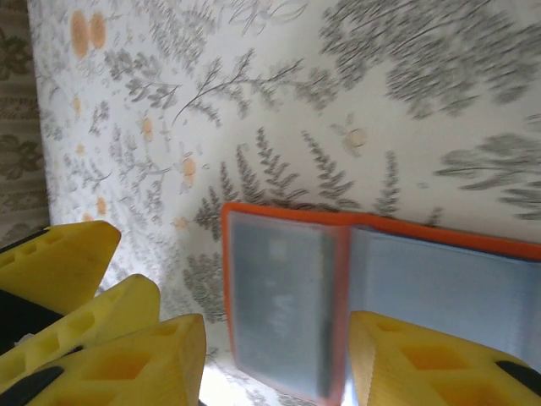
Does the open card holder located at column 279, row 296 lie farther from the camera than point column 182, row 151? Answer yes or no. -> no
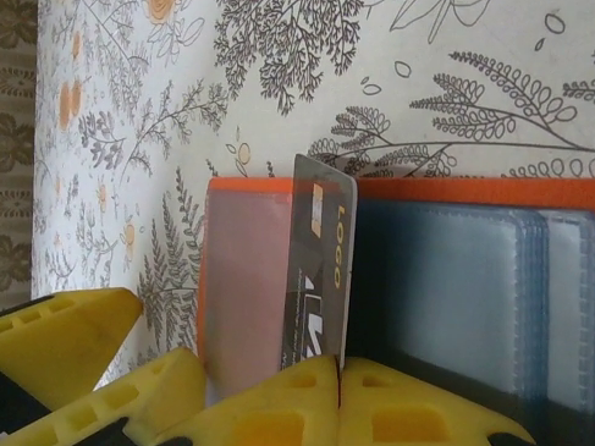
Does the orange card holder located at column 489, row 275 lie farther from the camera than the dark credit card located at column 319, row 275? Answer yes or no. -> no
